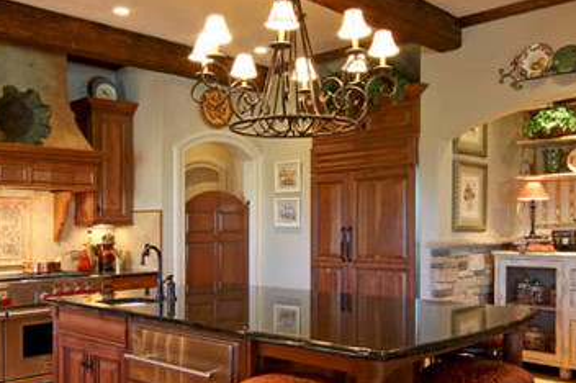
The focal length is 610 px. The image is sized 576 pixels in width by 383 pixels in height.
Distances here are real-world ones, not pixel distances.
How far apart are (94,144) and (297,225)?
2270 mm

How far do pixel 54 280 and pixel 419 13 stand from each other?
3.55 metres

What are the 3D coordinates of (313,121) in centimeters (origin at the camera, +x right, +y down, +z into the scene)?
(14, -37, 334)

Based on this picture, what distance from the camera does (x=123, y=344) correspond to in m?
3.00

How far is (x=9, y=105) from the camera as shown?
16.6ft

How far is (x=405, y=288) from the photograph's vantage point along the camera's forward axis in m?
5.38

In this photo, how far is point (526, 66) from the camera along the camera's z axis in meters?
4.72

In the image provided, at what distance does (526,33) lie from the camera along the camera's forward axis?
187 inches

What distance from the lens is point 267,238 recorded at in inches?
275

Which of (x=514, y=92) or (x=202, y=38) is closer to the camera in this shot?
(x=202, y=38)

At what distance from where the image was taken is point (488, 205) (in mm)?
5871

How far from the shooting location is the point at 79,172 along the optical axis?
5.38 metres

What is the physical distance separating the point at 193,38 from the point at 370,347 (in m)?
4.21

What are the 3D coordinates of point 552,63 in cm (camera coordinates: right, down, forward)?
(197, -95, 459)

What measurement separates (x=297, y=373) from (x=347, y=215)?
11.2 feet

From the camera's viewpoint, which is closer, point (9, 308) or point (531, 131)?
point (9, 308)

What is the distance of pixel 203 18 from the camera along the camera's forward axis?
5116mm

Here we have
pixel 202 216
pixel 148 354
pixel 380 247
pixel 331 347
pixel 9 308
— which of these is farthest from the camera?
pixel 202 216

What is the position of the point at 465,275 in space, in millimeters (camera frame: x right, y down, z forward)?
(1607, 765, 5465)

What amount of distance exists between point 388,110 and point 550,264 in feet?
6.45

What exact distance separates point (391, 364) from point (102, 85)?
4790mm

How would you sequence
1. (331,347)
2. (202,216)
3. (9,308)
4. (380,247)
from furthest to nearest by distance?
(202,216) → (380,247) → (9,308) → (331,347)

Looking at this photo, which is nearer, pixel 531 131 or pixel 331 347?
pixel 331 347
